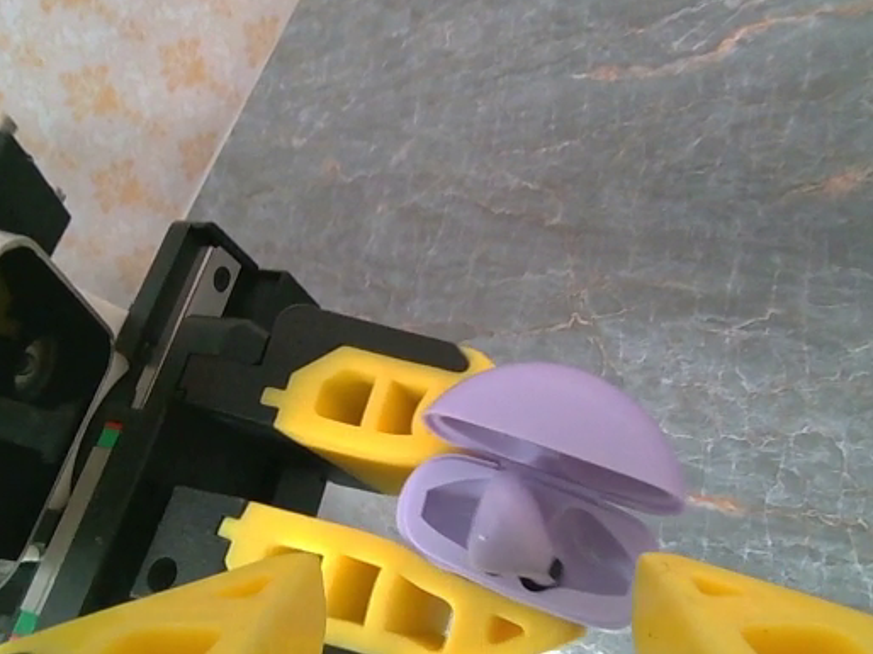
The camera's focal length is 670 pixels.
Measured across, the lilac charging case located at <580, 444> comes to 42 millimetres.
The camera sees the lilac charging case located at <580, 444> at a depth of 105 millimetres.
